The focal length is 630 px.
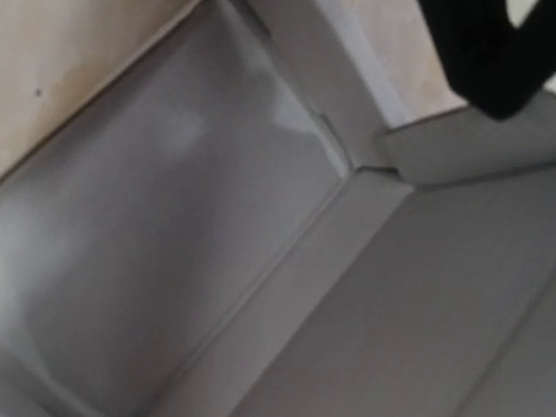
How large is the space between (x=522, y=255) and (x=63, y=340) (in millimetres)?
113

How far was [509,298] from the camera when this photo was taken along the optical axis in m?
0.104

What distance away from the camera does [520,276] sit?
0.347 feet

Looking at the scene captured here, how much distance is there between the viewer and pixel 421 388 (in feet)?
0.340

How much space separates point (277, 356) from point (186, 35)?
8.8 centimetres

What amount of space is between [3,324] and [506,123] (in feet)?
0.417

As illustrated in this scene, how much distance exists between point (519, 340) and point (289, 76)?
0.116 m

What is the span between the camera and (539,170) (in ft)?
0.415

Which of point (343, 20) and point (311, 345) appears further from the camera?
point (343, 20)

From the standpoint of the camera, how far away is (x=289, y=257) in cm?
18.6

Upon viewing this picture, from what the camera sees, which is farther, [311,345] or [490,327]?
[311,345]

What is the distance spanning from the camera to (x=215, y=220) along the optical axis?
0.179 meters

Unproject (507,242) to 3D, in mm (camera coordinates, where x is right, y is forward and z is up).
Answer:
(44, 117, -7)

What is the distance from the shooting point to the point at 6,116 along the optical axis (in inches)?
5.60

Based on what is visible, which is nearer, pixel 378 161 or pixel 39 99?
pixel 39 99

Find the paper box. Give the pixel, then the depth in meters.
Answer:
(135, 258), 0.166 meters

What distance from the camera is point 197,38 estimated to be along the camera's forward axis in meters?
0.168

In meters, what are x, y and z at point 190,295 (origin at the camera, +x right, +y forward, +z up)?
(-0.025, 0.176, -0.025)
